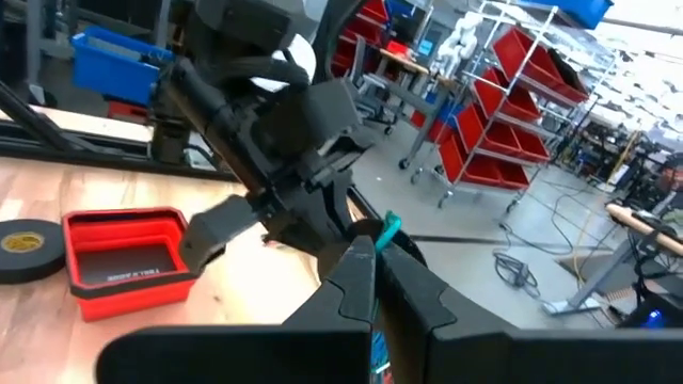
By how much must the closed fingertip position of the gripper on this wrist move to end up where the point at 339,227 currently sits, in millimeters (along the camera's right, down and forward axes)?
(-13, 7, 153)

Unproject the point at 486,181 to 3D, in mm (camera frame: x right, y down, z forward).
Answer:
(1336, -113, 3222)

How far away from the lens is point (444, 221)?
2.862m

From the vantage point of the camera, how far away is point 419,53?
3919 millimetres

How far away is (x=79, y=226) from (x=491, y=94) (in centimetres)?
298.3

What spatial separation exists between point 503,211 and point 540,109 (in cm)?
111.3

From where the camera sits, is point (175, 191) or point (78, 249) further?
point (175, 191)

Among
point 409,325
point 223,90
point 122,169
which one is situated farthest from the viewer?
point 122,169

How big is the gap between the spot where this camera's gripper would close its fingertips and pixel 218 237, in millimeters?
111

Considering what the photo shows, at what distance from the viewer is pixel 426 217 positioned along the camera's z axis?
2.809m

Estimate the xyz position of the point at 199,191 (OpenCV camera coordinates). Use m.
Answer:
(-0.236, -0.004, 0.562)

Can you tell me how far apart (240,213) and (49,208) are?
361 millimetres

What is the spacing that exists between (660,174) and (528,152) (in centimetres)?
240.1

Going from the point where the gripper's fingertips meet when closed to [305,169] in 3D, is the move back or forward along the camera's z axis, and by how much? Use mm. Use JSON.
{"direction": "forward", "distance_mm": 142}

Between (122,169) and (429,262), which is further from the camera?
(429,262)

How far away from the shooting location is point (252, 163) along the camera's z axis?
0.240m

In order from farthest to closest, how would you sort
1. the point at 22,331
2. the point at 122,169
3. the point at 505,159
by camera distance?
1. the point at 505,159
2. the point at 122,169
3. the point at 22,331

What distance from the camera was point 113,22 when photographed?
7.558 feet

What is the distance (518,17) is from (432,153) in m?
1.400

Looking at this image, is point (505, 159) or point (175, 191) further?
point (505, 159)

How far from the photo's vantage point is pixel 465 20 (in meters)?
3.020

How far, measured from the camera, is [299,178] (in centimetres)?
24.7

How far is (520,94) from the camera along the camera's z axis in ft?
9.486

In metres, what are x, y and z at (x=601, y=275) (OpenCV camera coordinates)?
(1.729, 0.548, 2.290)

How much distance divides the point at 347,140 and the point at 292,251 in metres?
0.277

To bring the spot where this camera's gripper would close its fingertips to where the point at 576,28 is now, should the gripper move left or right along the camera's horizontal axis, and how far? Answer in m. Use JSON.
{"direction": "right", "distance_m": 1.716}

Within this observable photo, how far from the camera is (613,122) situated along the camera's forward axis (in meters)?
4.551
